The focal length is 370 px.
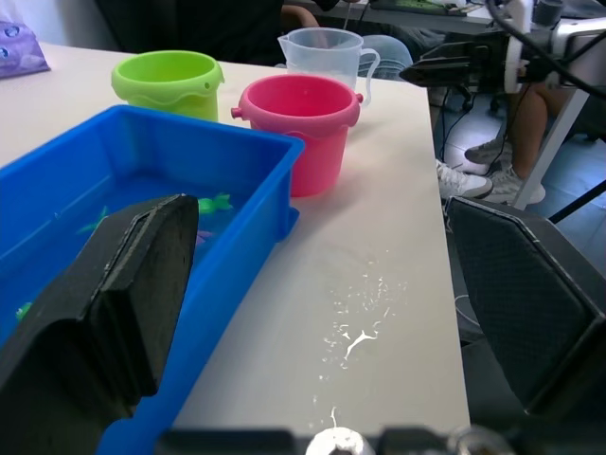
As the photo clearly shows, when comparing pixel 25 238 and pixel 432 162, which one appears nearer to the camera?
pixel 25 238

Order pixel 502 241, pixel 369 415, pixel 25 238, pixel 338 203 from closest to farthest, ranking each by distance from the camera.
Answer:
pixel 502 241 → pixel 369 415 → pixel 25 238 → pixel 338 203

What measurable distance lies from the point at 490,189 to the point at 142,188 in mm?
1323

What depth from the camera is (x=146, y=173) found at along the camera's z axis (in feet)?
1.223

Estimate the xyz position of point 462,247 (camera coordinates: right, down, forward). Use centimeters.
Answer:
(4.0, 0.5, 9.2)

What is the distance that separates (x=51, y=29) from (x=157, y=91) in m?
0.664

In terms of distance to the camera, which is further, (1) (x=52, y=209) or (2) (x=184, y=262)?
(1) (x=52, y=209)

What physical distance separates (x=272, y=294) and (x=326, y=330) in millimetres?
50

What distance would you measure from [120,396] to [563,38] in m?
0.421

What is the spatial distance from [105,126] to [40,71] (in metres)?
0.423

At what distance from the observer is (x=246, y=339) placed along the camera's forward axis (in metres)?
0.248

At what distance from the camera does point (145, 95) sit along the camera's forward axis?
14.02 inches

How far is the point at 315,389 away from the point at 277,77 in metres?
0.300

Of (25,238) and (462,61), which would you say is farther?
(462,61)

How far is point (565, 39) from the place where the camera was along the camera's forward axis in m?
0.324

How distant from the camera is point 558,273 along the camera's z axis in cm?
6.1

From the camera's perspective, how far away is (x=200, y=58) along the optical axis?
1.384 feet

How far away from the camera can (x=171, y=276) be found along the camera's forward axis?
7.5cm

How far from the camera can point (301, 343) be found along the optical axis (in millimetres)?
249

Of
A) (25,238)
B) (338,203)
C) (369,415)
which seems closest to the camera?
(369,415)

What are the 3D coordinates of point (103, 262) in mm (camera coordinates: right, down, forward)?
(-32, 6, 60)

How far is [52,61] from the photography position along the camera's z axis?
2.155ft

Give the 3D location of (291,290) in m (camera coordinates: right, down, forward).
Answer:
(-0.008, 0.048, 0.284)
